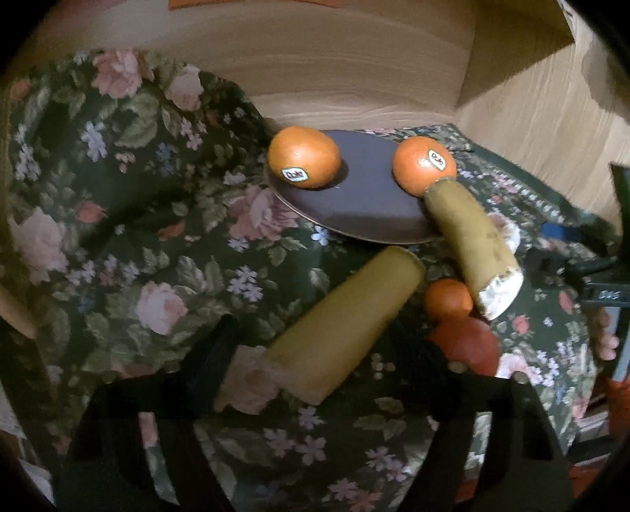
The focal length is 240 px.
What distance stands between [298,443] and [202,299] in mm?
95

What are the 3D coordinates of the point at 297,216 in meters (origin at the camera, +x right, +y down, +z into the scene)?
(-0.012, -0.032, 0.190)

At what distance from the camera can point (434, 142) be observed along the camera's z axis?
18.6 cm

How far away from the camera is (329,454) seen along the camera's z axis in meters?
0.078

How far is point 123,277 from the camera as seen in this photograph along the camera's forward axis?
0.133 metres

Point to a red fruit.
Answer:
(465, 347)

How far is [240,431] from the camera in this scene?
0.082m

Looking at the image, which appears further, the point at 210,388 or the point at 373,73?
the point at 373,73

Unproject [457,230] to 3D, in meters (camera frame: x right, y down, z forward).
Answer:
(0.093, -0.017, 0.136)

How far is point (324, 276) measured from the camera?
0.153 metres

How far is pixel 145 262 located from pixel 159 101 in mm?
120

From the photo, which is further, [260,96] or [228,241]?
[260,96]

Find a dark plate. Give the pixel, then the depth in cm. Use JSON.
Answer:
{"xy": [366, 213], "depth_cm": 19.1}

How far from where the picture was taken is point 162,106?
130 mm

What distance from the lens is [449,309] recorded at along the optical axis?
113mm

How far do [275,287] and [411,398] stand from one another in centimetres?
9.9

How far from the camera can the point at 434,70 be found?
0.283 metres

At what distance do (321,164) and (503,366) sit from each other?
189 mm

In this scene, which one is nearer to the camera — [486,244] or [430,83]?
[486,244]
